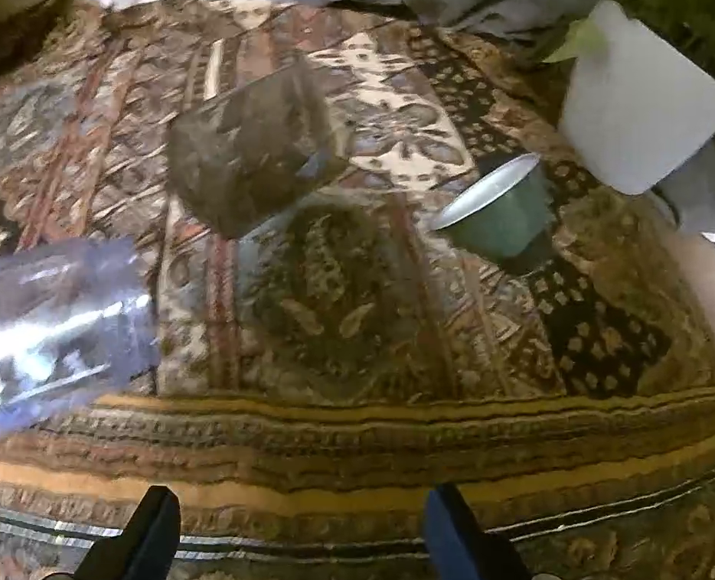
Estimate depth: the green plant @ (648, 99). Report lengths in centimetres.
29.2 cm

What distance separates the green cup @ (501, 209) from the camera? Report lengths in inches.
9.0 in

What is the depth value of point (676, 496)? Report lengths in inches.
8.4 in

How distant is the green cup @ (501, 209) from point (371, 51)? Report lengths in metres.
0.270 m

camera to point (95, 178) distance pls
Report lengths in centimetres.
25.5 cm

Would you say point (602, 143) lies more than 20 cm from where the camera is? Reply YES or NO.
YES

